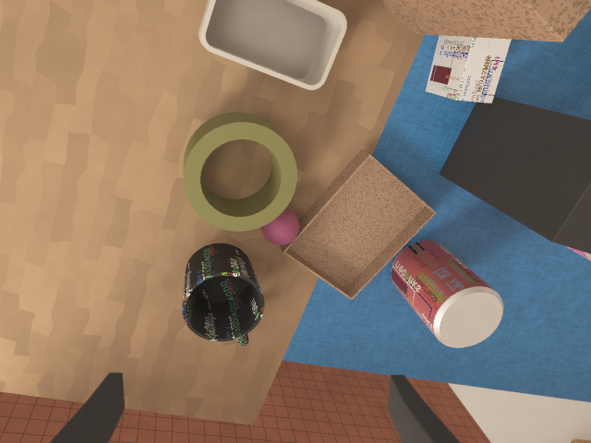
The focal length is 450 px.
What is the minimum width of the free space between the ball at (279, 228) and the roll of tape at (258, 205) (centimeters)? 0.4 cm
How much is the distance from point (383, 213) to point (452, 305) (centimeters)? 12.4 cm
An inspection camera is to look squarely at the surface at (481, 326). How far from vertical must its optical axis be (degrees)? 0°
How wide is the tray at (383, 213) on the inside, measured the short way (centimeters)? 10.4 cm
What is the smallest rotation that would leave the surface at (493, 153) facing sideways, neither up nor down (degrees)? 0°
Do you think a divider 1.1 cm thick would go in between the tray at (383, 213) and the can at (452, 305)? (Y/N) Y
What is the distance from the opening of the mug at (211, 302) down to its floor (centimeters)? 6.2 cm
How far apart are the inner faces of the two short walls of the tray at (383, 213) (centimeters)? 13.2 cm
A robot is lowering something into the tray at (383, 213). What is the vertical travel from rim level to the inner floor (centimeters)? 2.0 cm
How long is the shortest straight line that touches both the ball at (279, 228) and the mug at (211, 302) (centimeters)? 3.2 cm
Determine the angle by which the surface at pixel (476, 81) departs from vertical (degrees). 90°
